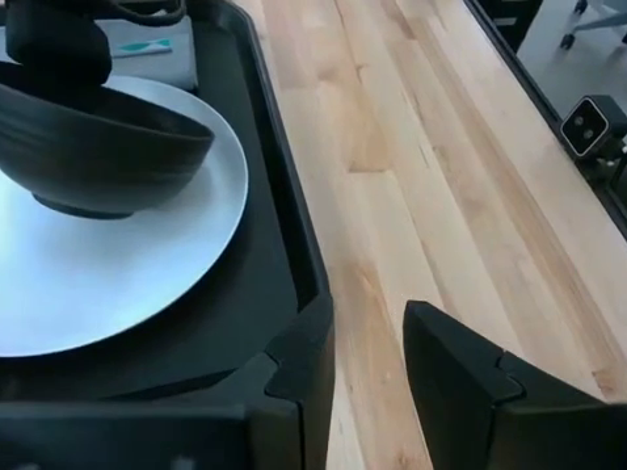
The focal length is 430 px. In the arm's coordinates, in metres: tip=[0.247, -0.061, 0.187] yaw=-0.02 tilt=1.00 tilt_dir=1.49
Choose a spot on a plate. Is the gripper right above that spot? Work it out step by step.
Plate: pixel (34, 280)
Where the gripper would land: (321, 454)
Error right in the image: about -0.203 m
Error up in the image: about 0.105 m
Image right, in the arm's axes = (cos(yaw), sin(yaw)) = (cos(-0.02), sin(-0.02)) = (1.000, -0.020)
Image up, in the arm's axes = (-sin(yaw), cos(yaw)) = (0.020, 1.000)
Move = error right * image right + error up * image up = -0.203 * (1.000, -0.020) + 0.105 * (0.020, 1.000) = (-0.201, 0.109) m
New position = tip + move = (0.247, -0.061) + (-0.201, 0.109) = (0.046, 0.048) m
Distance to move = sqrt((-0.201)^2 + 0.109^2) = 0.229 m
Lined up (within 0.02 m)? 0.229 >= 0.02, so no
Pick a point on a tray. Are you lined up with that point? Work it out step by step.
Tray: pixel (256, 309)
Where the gripper would land: (321, 454)
Error right in the image: about -0.048 m
Error up in the image: about 0.092 m
Image right, in the arm's axes = (cos(yaw), sin(yaw)) = (cos(-0.02), sin(-0.02)) = (1.000, -0.020)
Image up, in the arm's axes = (-sin(yaw), cos(yaw)) = (0.020, 1.000)
Move = error right * image right + error up * image up = -0.048 * (1.000, -0.020) + 0.092 * (0.020, 1.000) = (-0.046, 0.093) m
New position = tip + move = (0.247, -0.061) + (-0.046, 0.093) = (0.201, 0.032) m
Distance to move = sqrt((-0.046)^2 + 0.093^2) = 0.104 m
Lined up (within 0.02 m)? 0.104 >= 0.02, so no
